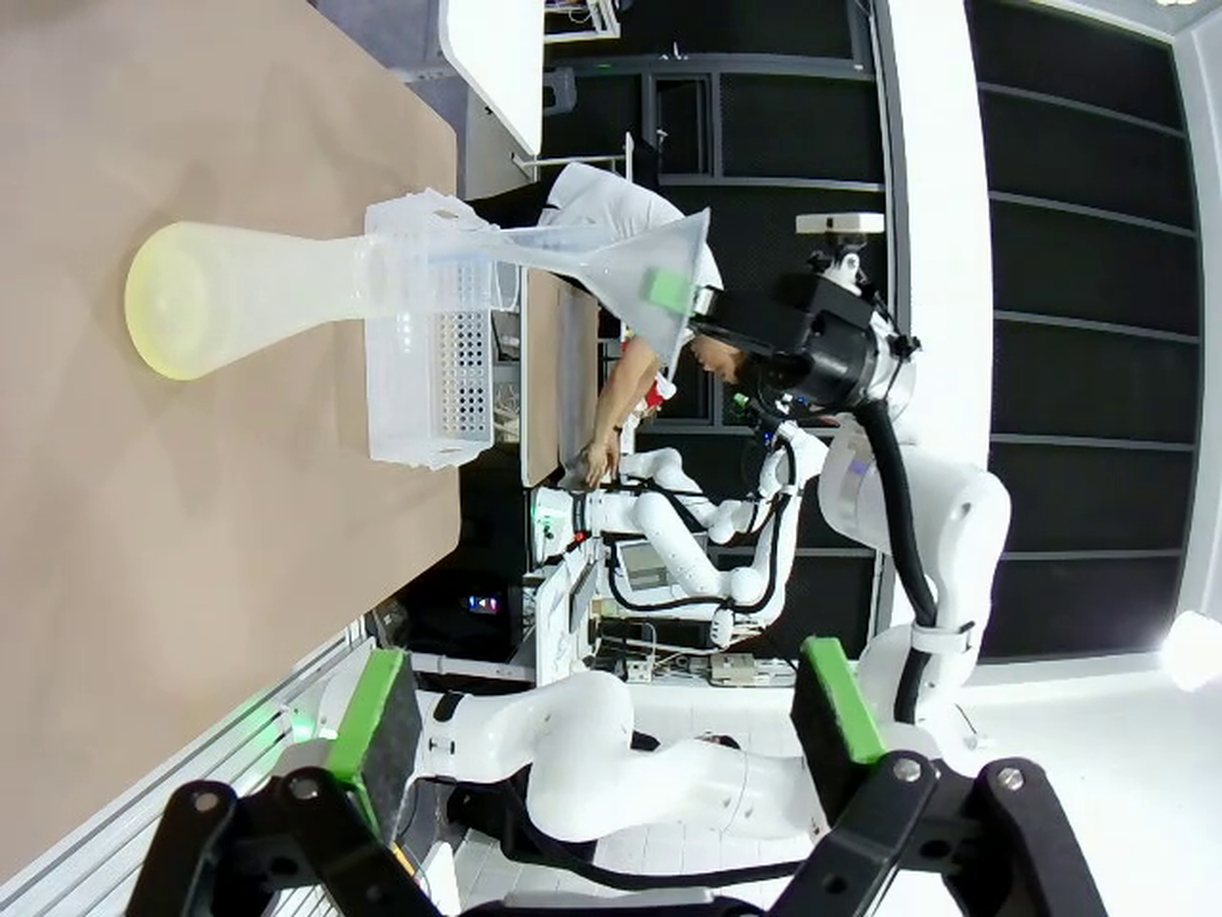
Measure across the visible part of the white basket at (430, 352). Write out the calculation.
Actual size ~ 28.1 cm
Opposite edges: (431, 191), (431, 467)
Apparent size = 467 - 191 = 276 px
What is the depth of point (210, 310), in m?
0.344
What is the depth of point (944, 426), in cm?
422.1
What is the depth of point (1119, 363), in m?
4.022
